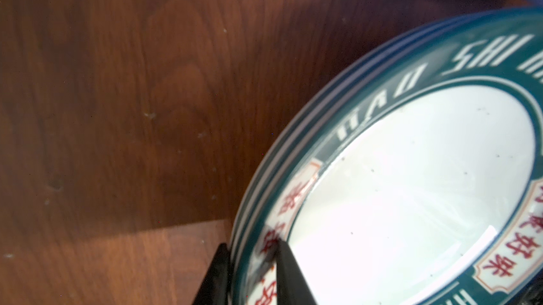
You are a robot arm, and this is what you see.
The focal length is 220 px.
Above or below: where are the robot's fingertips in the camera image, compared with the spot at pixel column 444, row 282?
above
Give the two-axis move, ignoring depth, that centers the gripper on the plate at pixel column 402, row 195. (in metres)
right by 0.077, up by 0.010
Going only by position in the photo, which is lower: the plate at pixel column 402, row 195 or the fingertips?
the fingertips
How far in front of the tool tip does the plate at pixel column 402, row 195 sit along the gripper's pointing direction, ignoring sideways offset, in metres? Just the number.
0.022
